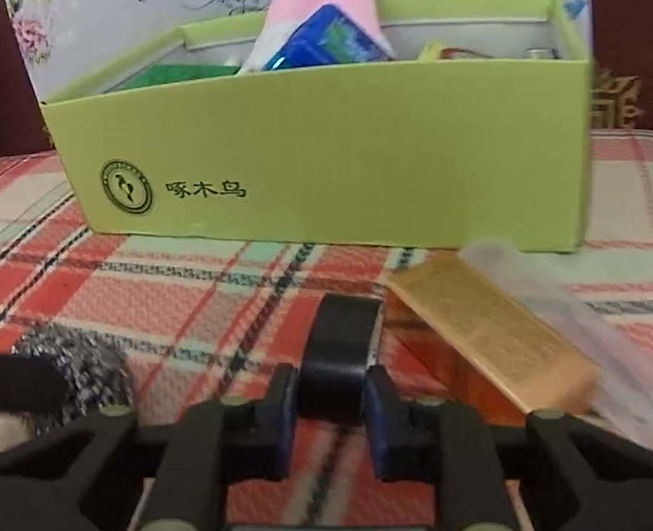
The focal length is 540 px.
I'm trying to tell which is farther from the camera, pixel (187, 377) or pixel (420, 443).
Pixel (187, 377)
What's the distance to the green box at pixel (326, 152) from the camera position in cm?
23.2 cm
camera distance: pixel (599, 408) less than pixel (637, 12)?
Yes
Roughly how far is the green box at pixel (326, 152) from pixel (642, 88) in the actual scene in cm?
23.8 cm
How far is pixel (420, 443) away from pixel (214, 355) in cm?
13.7 cm
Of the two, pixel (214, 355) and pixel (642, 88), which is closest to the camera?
Pixel (214, 355)
